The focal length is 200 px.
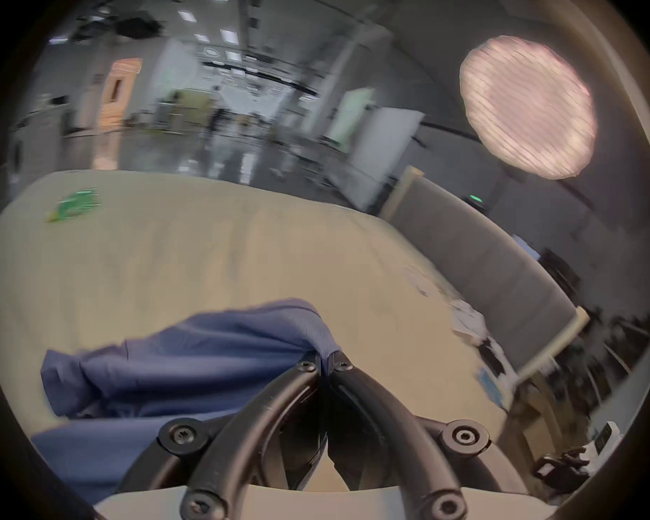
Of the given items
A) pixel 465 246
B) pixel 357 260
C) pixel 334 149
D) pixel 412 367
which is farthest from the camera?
pixel 334 149

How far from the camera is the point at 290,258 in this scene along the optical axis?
0.488 meters

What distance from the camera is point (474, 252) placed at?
72.0 cm

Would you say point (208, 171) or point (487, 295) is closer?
point (487, 295)

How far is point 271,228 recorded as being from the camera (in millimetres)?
565

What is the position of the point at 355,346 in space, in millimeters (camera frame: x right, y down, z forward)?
(57, 160, 346)

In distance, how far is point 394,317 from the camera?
1.526 ft

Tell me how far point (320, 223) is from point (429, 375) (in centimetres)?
60.5

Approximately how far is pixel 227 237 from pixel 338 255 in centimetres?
31.3

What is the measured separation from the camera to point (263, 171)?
9.759 feet

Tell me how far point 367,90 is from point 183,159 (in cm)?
341.6

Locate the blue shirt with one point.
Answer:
(204, 360)

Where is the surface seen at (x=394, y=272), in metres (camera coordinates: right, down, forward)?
(0.243, 0.042, 0.673)

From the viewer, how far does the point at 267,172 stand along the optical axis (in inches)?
118.39

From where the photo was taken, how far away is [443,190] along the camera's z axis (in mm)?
878

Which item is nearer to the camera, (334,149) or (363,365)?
(363,365)

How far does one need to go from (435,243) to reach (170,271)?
1021mm

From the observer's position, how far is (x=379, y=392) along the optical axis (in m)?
0.066
